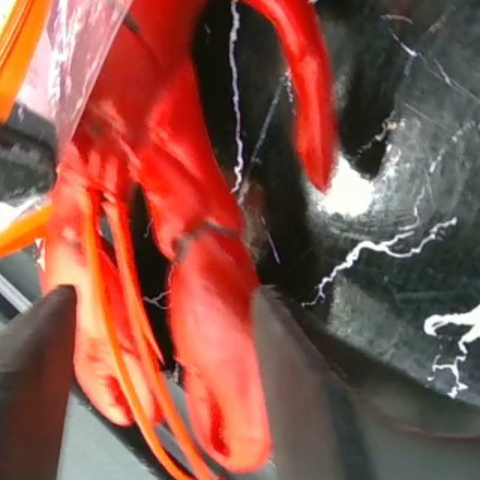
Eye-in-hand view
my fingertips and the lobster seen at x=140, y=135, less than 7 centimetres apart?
Yes.
